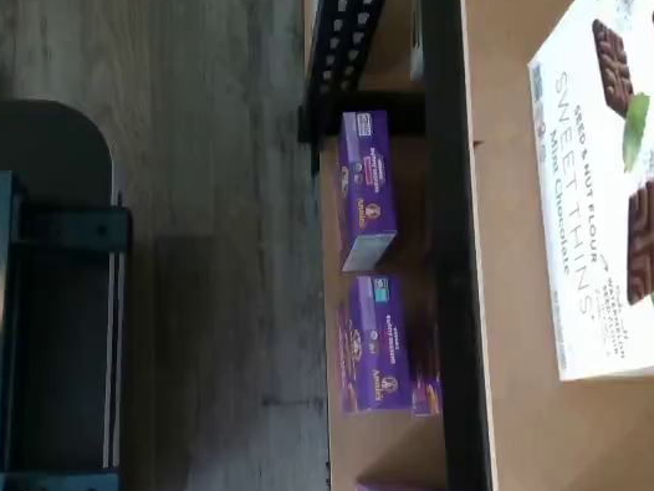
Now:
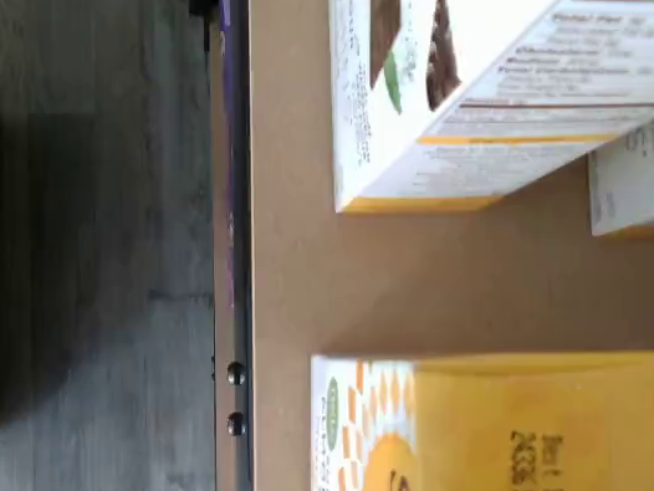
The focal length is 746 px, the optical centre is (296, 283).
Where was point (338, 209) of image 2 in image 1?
[564, 378]
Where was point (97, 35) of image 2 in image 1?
[215, 163]
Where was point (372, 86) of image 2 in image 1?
[631, 302]
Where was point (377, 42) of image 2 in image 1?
[640, 273]
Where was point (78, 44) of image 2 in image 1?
[199, 172]
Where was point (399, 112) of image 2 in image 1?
out of view
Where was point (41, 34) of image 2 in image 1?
[166, 164]
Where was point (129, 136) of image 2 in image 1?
[244, 253]
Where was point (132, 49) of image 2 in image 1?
[246, 174]
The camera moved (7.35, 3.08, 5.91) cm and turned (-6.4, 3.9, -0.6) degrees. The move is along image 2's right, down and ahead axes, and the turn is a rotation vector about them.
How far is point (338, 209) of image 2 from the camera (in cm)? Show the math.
Match in image 1: (564, 378)
Lens distortion: small
Corrected for the turn = (564, 378) rotated by (6.4, -3.9, 0.6) degrees = (505, 295)
Disparity in x = 505 - 338 = 167 px
Pixels from centre = 505 - 296 = 209 px
Depth = (focal length · move right - pixels from centre · move ahead) / disparity = (746 · 7.35 - 209 · 5.91) / 167 = (5483.1 - 1235.19) / 167 = 4247.91 / 167 = 25.4 cm
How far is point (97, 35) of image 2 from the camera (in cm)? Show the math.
Match in image 1: (215, 163)
Lens distortion: small
Corrected for the turn = (215, 163) rotated by (6.4, -3.9, 0.6) degrees = (162, 73)
Disparity in x = 162 - 97 = 65 px
Pixels from centre = 162 - 296 = -134 px
Depth = (focal length · move right - pixels from centre · move ahead) / disparity = (746 · 7.35 - (-134) · 5.91) / 65 = (5483.1 - (-791.94)) / 65 = 6275.04 / 65 = 96.5 cm
